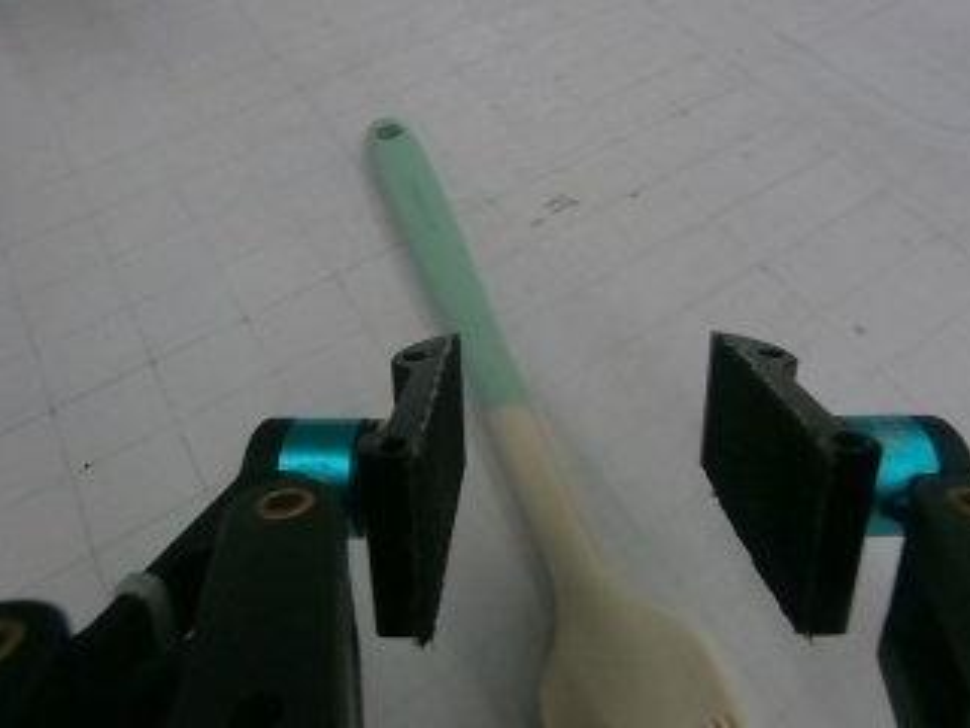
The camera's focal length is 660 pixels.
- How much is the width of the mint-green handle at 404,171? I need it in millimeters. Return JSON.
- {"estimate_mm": 13}
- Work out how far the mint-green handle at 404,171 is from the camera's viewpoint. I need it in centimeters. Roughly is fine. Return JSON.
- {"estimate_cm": 18}
